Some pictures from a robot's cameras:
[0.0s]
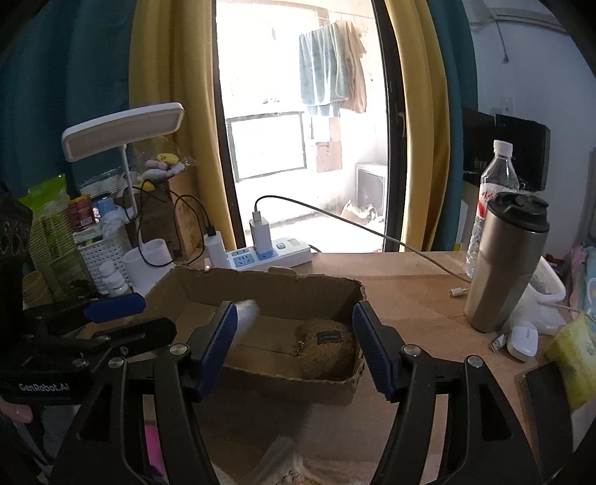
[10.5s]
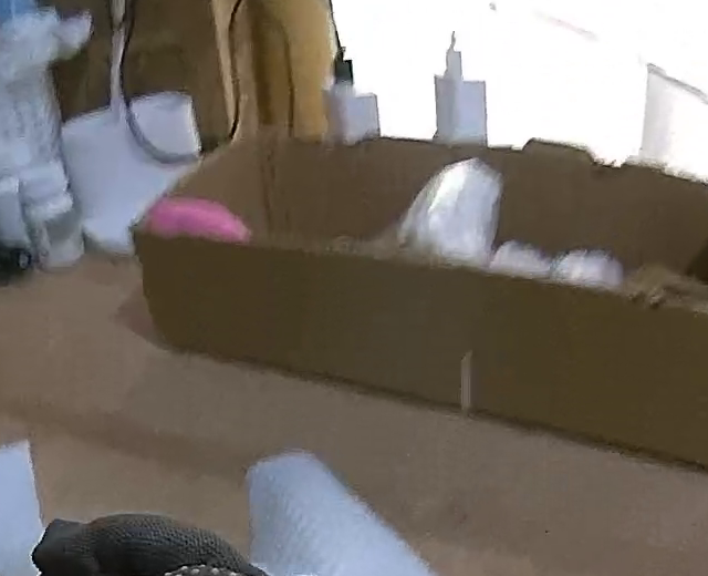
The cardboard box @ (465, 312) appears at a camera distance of 23.1 centimeters.
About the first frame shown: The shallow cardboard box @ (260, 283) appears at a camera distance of 28.0 centimeters.
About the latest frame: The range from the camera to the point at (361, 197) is 36.5 centimeters.
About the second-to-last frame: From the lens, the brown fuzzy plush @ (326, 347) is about 20.8 centimeters away.
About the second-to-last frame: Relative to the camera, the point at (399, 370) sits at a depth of 6.8 centimeters.
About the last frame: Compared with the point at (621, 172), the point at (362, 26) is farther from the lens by 134.2 centimeters.
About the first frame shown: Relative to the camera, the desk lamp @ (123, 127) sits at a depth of 17.6 centimeters.
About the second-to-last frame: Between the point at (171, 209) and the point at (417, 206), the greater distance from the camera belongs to the point at (417, 206).
